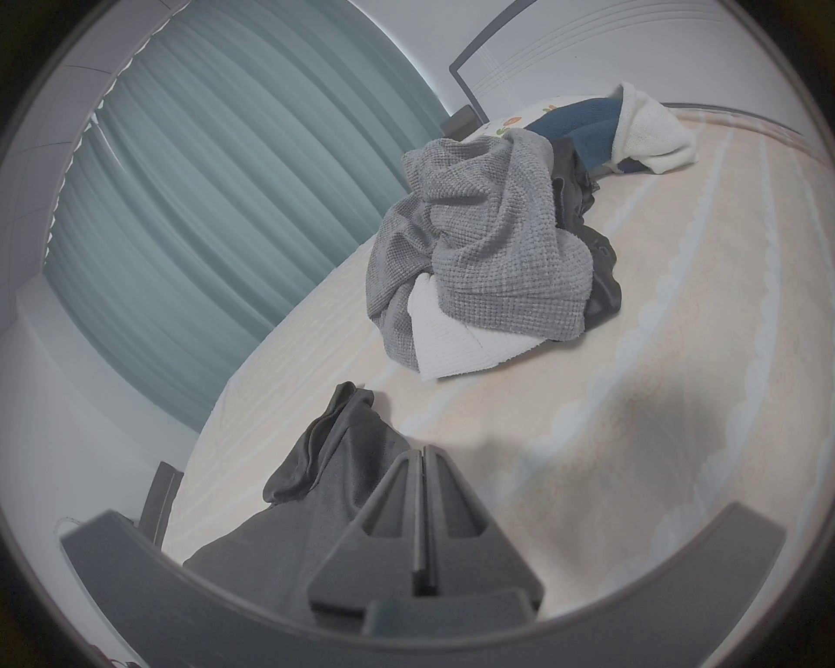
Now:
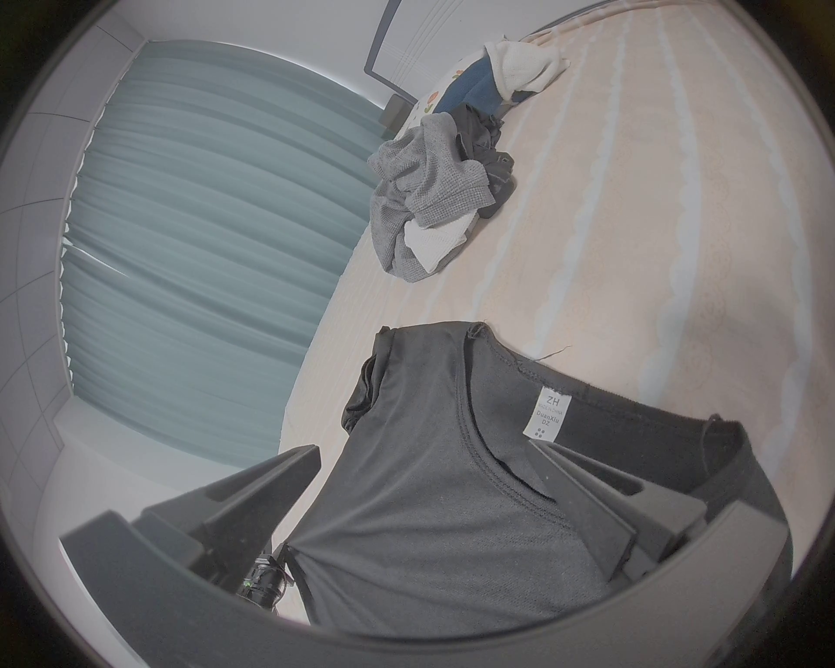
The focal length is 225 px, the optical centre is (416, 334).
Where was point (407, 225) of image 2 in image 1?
[422, 279]
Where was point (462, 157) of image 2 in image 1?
[557, 220]
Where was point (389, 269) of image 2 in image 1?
[374, 317]
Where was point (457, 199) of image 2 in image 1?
[532, 308]
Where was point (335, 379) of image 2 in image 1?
[272, 407]
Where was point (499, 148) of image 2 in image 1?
[591, 222]
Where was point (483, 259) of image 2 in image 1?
[523, 427]
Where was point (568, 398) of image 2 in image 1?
out of view
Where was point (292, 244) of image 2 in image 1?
[299, 213]
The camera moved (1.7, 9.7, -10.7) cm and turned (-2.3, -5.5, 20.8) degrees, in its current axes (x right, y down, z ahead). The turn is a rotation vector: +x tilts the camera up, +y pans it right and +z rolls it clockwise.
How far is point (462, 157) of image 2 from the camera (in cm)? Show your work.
Same point in image 1: (557, 220)
Lens distortion: too large to triangulate
Estimated depth ≈ 22.9 cm
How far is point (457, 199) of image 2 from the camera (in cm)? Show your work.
Same point in image 1: (532, 308)
Lens distortion: too large to triangulate
Estimated depth ≈ 20.3 cm
